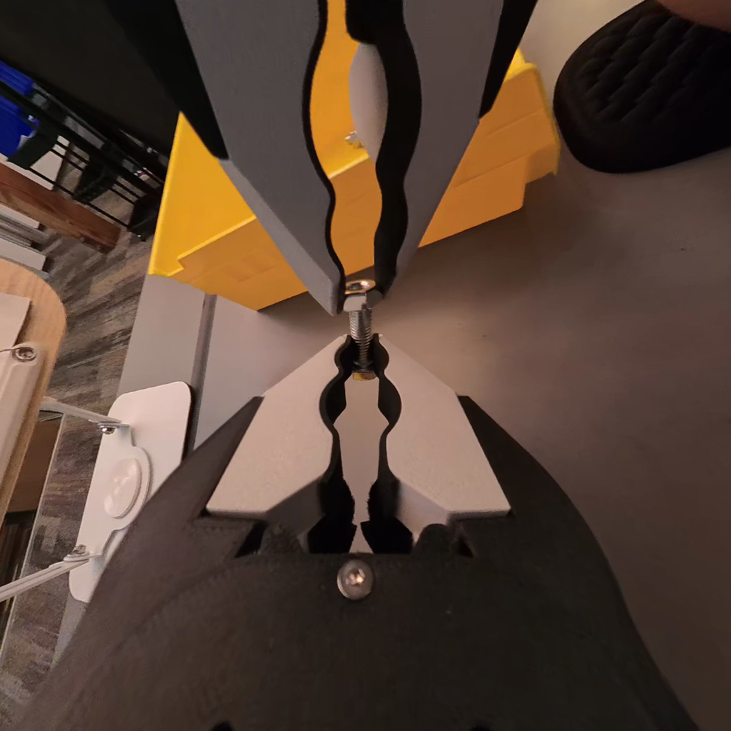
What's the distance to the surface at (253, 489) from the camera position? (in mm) 68 millimetres
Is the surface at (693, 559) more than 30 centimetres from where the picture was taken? nope
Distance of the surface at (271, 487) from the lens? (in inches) 2.7 inches
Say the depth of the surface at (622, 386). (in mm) 171 millimetres
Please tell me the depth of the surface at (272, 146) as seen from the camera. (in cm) 7.0 centimetres
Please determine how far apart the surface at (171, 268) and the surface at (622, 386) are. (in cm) 33.4 centimetres
